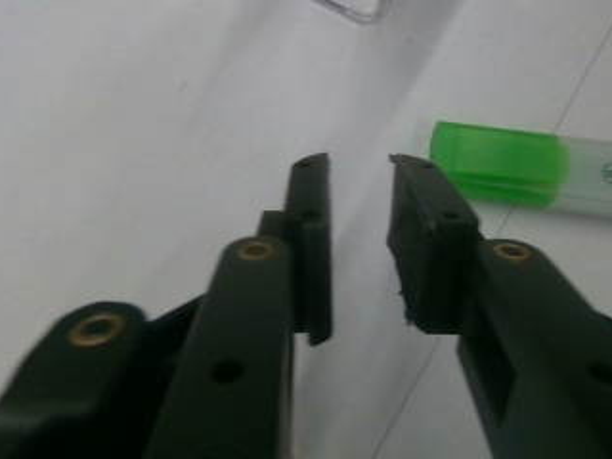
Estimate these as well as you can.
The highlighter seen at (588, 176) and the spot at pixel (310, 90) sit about 4 inches from each other.
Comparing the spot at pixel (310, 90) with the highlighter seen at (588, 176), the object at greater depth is the spot at pixel (310, 90).
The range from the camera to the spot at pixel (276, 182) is 6 inches.
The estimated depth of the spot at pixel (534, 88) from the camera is 6 inches.
